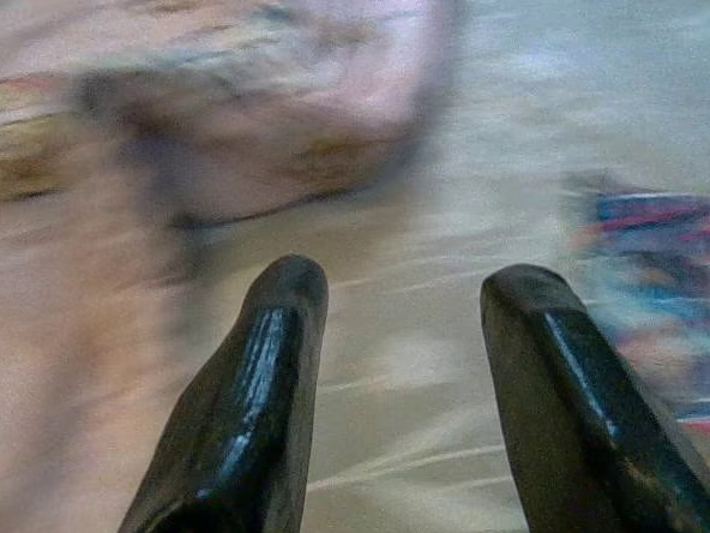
What distance separates the packet @ (677, 295) from the camera in cm? Reply in plain English.

The packet @ (677, 295) sits about 30.3 cm away.

closer to camera: the surface at (311, 227) or the surface at (44, 325)? Reply in plain English.

The surface at (44, 325) is nearer the lens.

What's nearer the camera in this picture, the surface at (525, 217) or the surface at (423, 489)? Reply in plain English.

Should be the surface at (423, 489).

